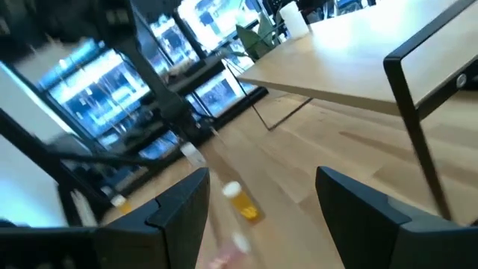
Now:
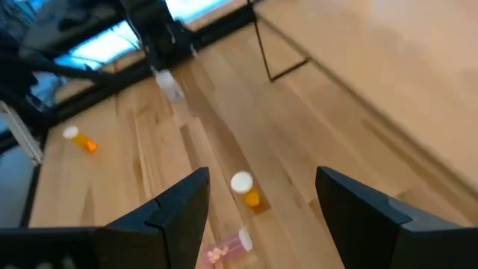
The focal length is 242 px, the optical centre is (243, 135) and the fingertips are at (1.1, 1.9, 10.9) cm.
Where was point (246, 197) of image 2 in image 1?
[245, 211]
